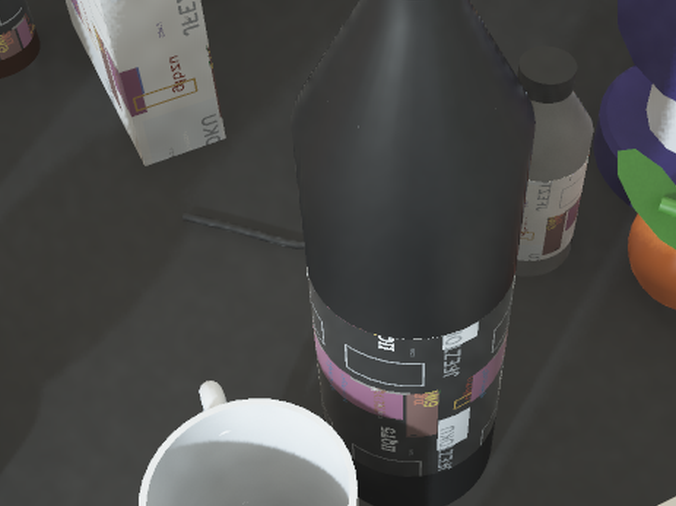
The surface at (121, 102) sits 67 centimetres from the camera.
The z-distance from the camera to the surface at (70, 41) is 77 centimetres.
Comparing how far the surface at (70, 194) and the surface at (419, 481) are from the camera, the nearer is the surface at (419, 481).
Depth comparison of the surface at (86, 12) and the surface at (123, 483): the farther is the surface at (86, 12).
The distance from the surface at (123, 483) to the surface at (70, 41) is 37 centimetres.
